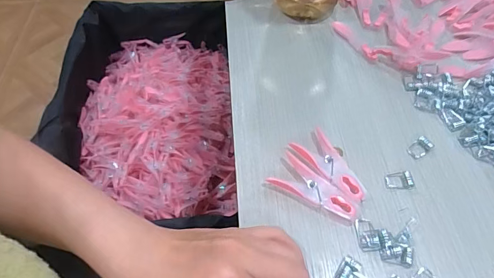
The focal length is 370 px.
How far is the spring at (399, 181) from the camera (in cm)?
32.4
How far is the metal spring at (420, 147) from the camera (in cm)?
34.2
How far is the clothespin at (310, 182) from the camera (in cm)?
31.8
